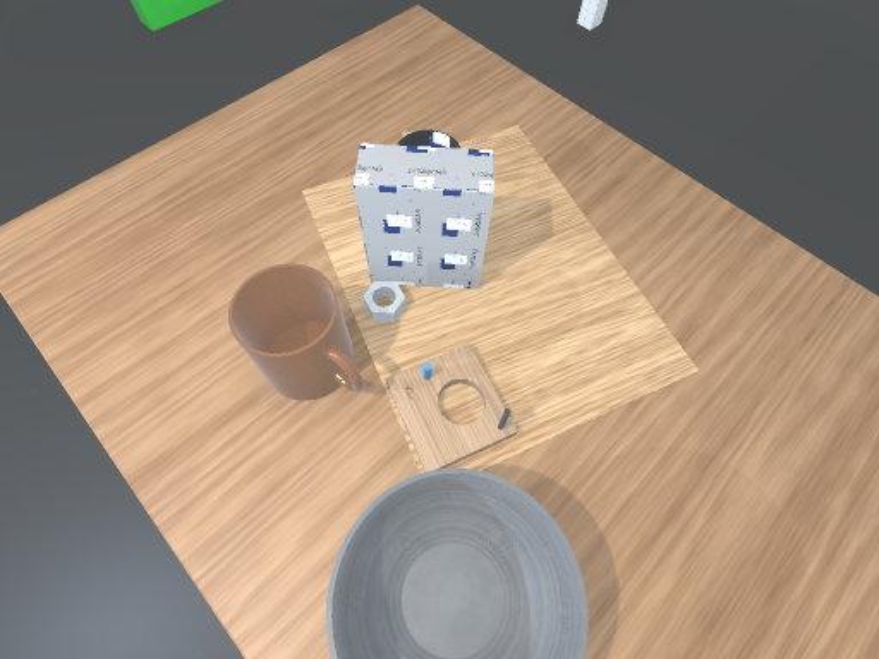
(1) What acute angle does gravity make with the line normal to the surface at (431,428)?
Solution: about 0 degrees
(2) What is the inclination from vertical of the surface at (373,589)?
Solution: about 38 degrees
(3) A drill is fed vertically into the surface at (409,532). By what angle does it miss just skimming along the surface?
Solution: about 39 degrees
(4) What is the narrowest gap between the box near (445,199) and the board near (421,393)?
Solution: about 7.3 centimetres
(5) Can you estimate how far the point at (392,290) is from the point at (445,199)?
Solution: about 13.4 centimetres
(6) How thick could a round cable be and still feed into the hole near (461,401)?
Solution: about 4.6 centimetres
